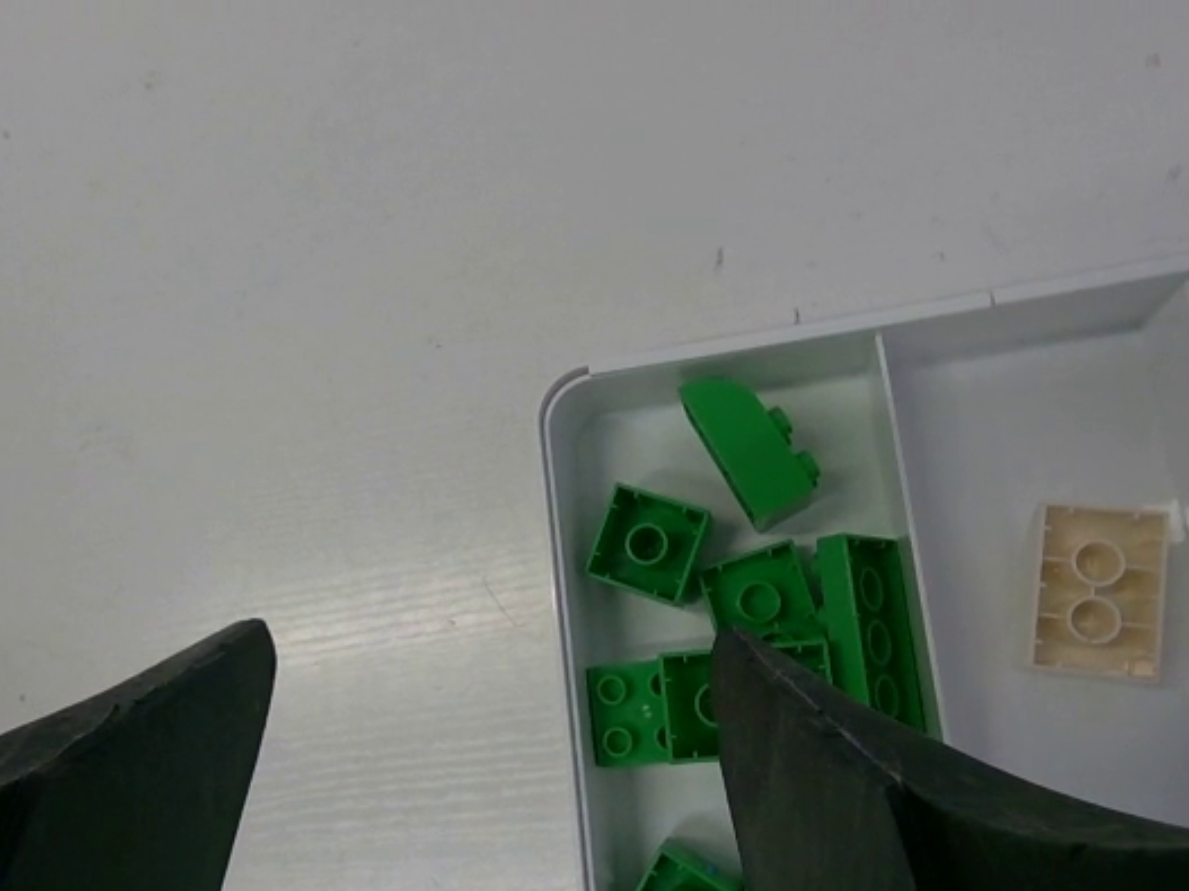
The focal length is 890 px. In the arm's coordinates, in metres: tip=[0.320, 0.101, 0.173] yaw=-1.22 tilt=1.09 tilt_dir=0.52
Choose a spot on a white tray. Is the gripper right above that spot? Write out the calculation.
White tray: at (969, 411)
Where the gripper would land: (641, 673)
Gap right in the picture: about 0.102 m
Gap up in the picture: about 0.081 m
Picture right, in the arm's axes = (cos(yaw), sin(yaw)) = (cos(-1.22), sin(-1.22)) = (0.344, -0.939)
Picture up, in the arm's axes = (-sin(yaw), cos(yaw)) = (0.939, 0.344)
Move = gap right * picture right + gap up * picture up = 0.102 * (0.344, -0.939) + 0.081 * (0.939, 0.344) = (0.111, -0.068) m
Goal = tip + move = (0.320, 0.101) + (0.111, -0.068) = (0.431, 0.033) m
Length of the move = sqrt(0.111^2 + (-0.068)^2) = 0.130 m
Lined up (within 0.02 m)? 0.130 >= 0.02, so no
